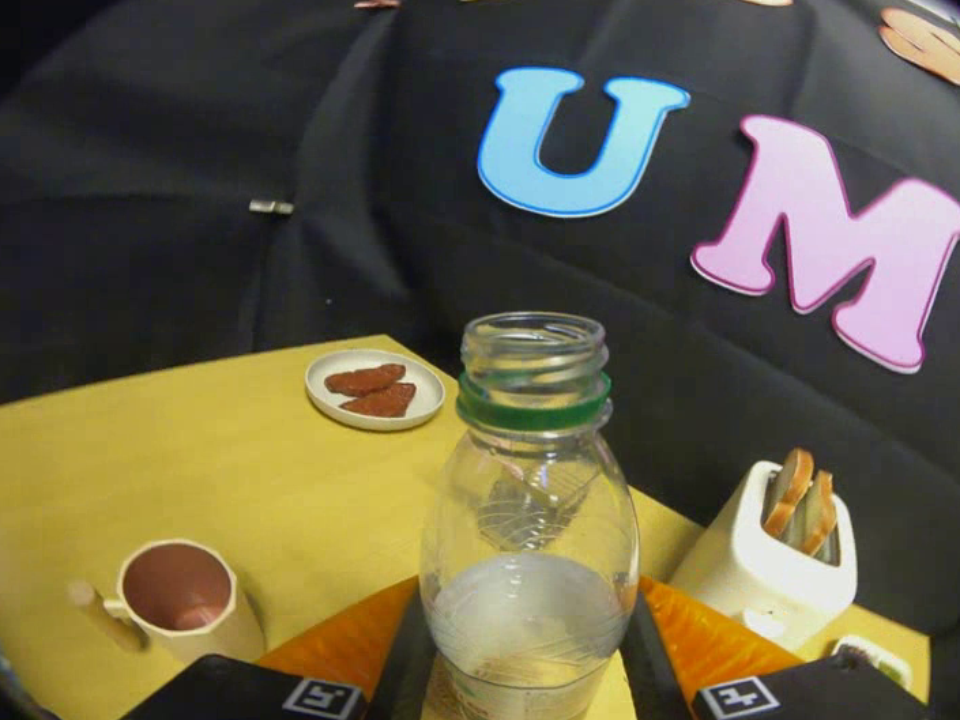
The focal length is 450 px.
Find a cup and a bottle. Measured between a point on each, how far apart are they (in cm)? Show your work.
Cup: pixel (179, 592), depth ≈ 20.1 cm
Bottle: pixel (530, 524), depth ≈ 9.5 cm
Difference in the image plane ≈ 26.4 cm
Depth difference = 20.1 - 9.5 = 10.6 cm
Straight-line distance = √(difference in the image plane² + depth difference²) = √(26.4² + 10.6²) = 28.4 cm
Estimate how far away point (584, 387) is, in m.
0.092
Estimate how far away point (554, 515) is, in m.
0.096
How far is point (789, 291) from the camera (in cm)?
47.7
